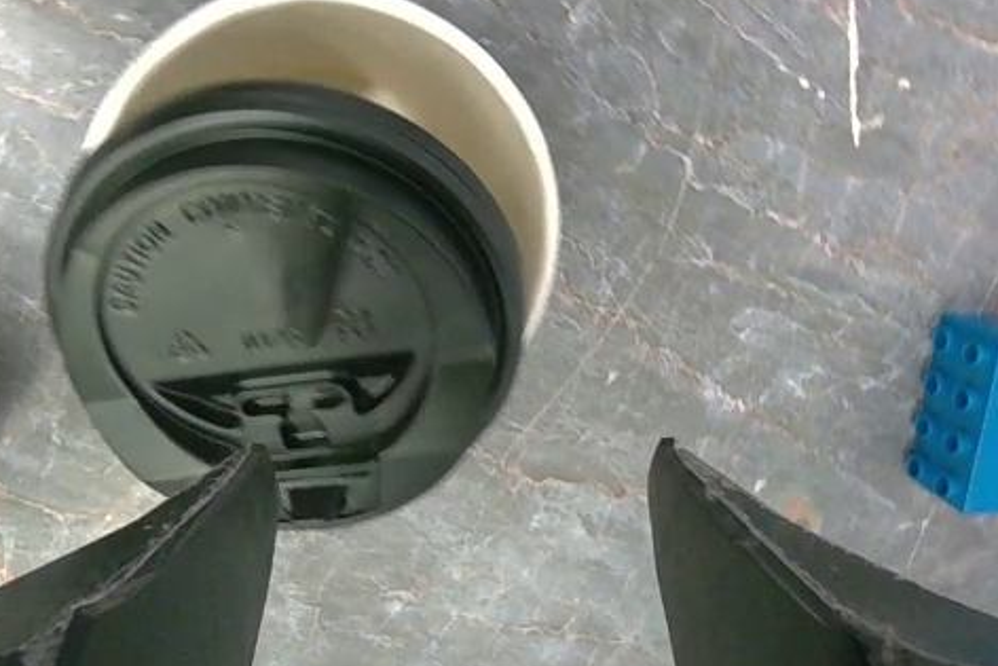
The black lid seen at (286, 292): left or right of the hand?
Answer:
That's left.
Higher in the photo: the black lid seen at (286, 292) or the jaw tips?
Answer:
In the photo, the black lid seen at (286, 292) appears higher than the jaw tips.
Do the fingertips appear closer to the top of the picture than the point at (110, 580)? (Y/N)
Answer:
Y.
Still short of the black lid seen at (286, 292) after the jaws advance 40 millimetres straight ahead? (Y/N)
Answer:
N.
